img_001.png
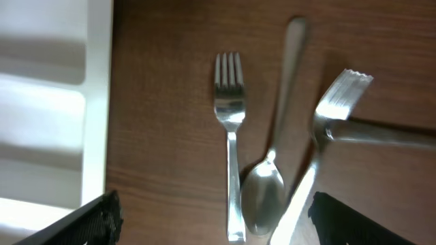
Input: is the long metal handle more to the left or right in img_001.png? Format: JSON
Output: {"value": "right"}
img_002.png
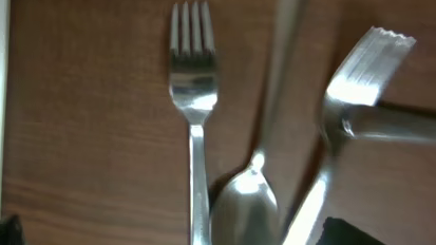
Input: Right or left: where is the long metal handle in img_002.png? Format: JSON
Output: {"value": "right"}
